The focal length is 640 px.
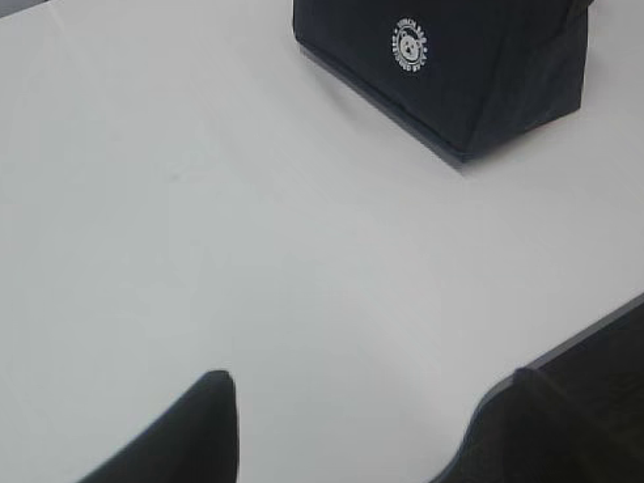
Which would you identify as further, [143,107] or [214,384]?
[143,107]

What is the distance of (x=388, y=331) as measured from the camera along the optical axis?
0.37 meters

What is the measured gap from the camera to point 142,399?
1.190 ft

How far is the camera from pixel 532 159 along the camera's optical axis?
44.9 centimetres

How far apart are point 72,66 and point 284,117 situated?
193mm

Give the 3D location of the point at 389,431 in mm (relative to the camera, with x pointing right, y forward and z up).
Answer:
(36, 338, -100)

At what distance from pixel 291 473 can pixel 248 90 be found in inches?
12.08

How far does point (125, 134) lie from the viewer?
497 mm

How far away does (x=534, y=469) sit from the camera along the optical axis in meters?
0.10

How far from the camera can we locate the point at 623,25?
53.4 cm

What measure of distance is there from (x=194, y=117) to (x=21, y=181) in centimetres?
12.9

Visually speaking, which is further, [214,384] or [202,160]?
[202,160]

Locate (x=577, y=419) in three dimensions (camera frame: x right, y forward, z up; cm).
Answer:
(3.9, 9.6, -2.7)

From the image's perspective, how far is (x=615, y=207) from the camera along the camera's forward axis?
0.42 metres

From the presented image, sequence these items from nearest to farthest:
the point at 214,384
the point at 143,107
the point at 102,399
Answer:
1. the point at 214,384
2. the point at 102,399
3. the point at 143,107

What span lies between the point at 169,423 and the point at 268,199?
35.4 cm

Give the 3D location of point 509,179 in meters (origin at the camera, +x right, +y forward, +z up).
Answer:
(0.130, 0.438, 0.043)

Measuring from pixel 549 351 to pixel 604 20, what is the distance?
12.95 inches

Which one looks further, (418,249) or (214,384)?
(418,249)

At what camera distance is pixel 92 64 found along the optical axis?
1.804 ft

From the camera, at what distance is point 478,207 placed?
0.43m

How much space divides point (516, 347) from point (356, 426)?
0.10 m

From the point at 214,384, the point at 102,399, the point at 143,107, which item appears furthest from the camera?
the point at 143,107
